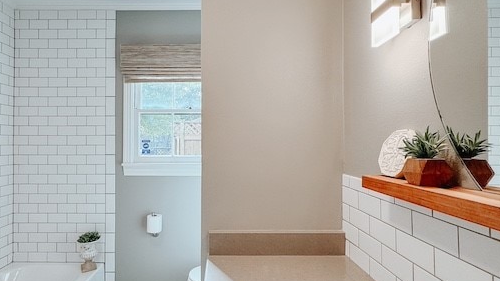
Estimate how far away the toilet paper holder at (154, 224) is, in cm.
275.0
